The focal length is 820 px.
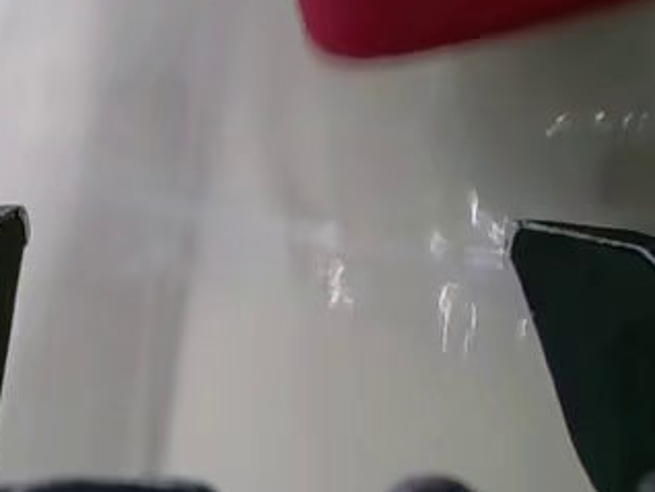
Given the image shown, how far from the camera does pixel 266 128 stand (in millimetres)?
143

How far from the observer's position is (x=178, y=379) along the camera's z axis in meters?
0.158

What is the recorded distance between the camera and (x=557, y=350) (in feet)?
0.314

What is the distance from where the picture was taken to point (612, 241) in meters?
0.085

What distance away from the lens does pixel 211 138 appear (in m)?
0.152

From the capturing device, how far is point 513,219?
0.113 metres

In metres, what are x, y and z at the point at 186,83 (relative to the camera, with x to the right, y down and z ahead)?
(-0.027, -0.032, 0.156)

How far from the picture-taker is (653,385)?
79 mm

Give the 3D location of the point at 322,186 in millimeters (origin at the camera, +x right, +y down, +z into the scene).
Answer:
(-1, -10, 134)

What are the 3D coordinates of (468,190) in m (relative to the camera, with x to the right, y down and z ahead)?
(0.019, -0.008, 0.117)

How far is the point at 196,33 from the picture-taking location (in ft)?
0.505

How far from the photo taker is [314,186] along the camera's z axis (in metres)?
0.135
